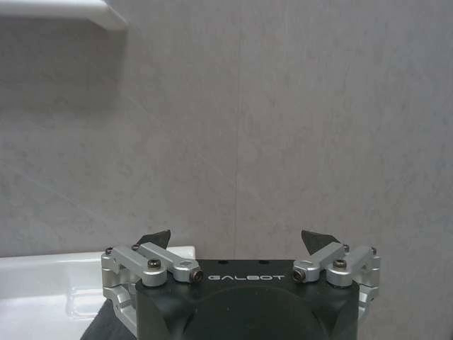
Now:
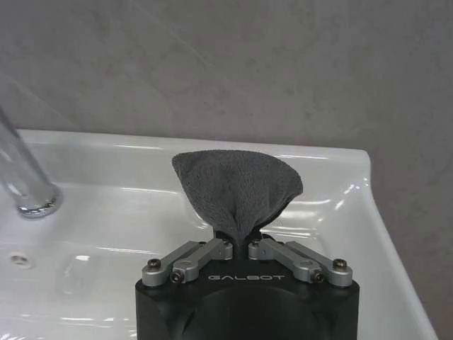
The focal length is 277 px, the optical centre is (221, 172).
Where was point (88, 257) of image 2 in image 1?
out of view
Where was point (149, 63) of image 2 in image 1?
[38, 207]
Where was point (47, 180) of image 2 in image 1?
out of view
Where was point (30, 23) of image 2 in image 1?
out of view
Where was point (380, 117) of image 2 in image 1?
[197, 223]
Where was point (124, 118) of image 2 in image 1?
[23, 244]
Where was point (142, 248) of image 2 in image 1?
out of view
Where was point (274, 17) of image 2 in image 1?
[110, 177]
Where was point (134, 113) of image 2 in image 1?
[29, 240]
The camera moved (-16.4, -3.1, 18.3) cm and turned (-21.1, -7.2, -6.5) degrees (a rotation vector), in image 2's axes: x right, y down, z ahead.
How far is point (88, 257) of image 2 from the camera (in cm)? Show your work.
Same point in image 1: out of view, so can't triangulate
Depth by eye ≈ 31.1 cm
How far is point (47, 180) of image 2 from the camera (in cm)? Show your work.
Same point in image 1: out of view, so can't triangulate
Depth by eye ≈ 33.0 cm
